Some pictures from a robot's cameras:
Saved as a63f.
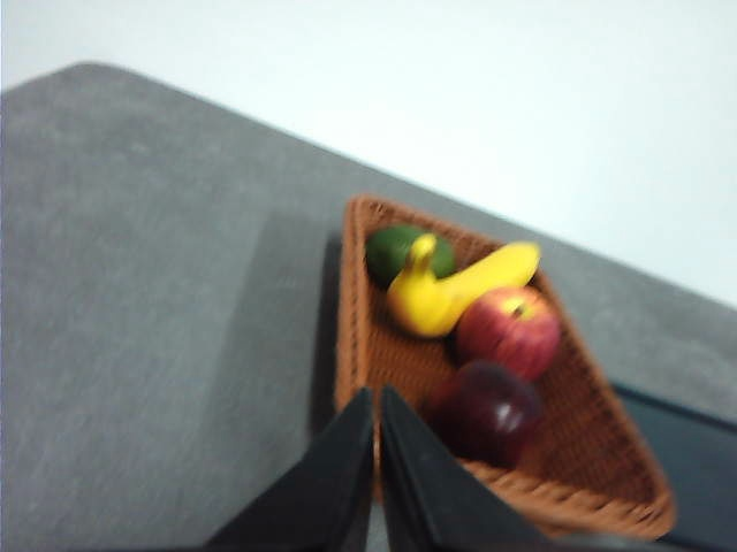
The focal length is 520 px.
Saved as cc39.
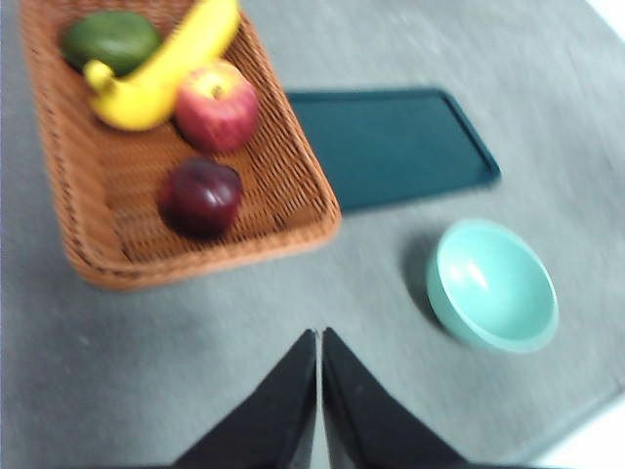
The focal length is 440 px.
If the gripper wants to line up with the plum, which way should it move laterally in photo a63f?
right
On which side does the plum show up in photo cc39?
left
